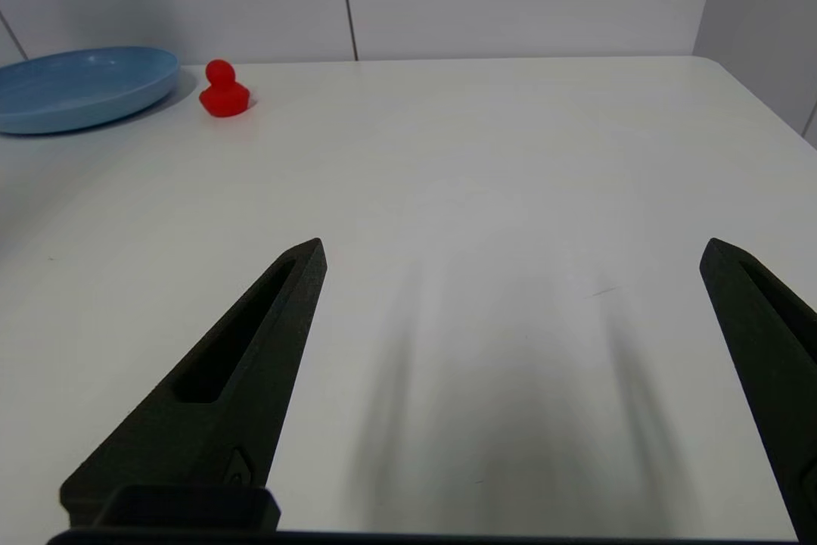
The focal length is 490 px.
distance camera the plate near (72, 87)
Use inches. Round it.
Estimated at 20 inches.
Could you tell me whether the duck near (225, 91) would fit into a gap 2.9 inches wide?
yes
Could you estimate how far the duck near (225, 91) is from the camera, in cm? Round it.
Somewhere near 44 centimetres.
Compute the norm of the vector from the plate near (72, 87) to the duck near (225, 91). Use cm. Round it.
I get 20 centimetres.
